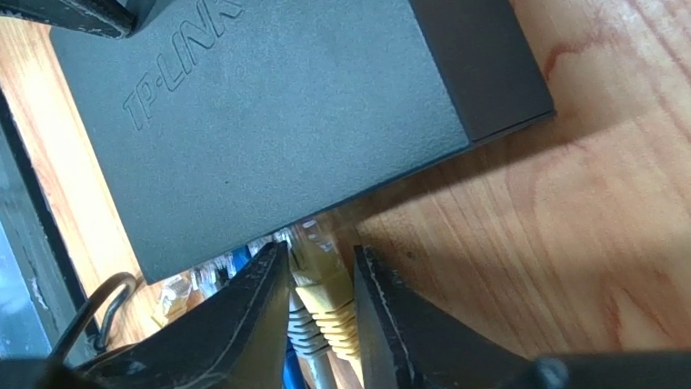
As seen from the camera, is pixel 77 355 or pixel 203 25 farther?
pixel 77 355

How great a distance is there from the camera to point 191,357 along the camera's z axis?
7.6 centimetres

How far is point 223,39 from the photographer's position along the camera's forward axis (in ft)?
0.414

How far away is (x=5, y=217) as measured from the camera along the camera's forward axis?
0.480 metres

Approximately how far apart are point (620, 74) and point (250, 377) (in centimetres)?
7.2

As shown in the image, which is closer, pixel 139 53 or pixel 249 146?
pixel 249 146

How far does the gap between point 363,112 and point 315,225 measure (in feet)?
0.207

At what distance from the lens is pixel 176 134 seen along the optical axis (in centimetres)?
15.5

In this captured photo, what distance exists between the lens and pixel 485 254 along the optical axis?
12.3 centimetres

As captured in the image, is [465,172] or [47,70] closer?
[465,172]

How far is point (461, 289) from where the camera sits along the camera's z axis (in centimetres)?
13.1

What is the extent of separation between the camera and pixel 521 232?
115 mm

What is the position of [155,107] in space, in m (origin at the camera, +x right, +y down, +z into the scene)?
(-0.052, -0.024, 0.160)

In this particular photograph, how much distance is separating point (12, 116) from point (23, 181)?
5.1 centimetres

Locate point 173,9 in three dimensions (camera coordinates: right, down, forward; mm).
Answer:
(-41, -44, 138)

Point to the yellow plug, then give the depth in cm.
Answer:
[325,305], 14.4 cm

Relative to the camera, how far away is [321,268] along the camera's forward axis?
0.143 meters

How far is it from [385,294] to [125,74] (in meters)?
0.107
